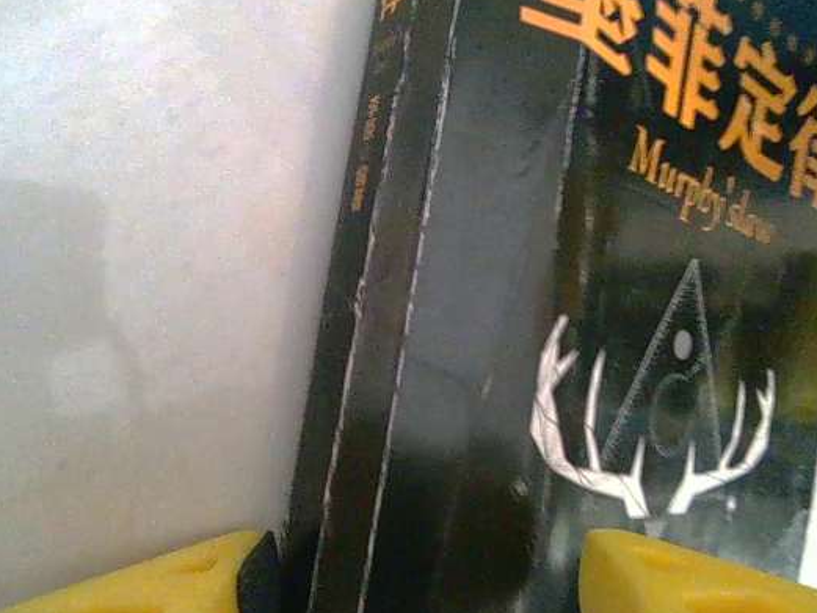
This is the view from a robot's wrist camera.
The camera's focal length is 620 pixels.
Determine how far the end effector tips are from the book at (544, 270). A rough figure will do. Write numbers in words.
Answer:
Two inches
